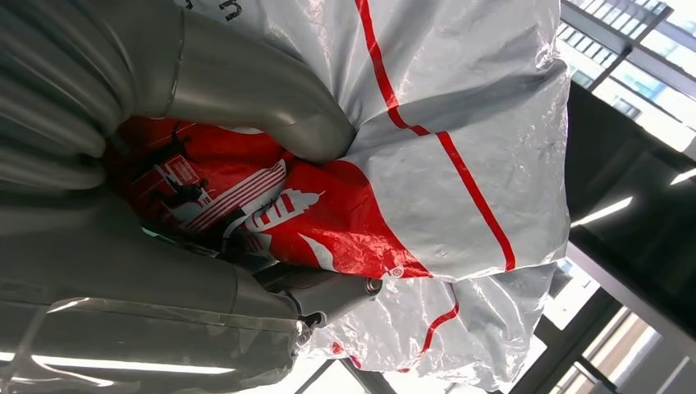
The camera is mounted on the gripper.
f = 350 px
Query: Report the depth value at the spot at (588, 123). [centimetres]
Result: The camera is separated from the spot at (588, 123) by 40.1 centimetres.
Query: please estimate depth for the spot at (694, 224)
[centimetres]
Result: The spot at (694, 224) is at a depth of 36.2 centimetres.
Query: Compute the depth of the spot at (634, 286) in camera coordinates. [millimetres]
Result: The z-distance from the camera to the spot at (634, 286) is 358 millimetres.
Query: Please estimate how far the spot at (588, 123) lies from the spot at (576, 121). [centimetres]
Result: A string stretched from the spot at (588, 123) to the spot at (576, 121) would measure 1.3 centimetres.
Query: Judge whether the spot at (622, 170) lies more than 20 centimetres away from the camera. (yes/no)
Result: yes
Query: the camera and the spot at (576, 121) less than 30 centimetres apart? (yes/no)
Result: no
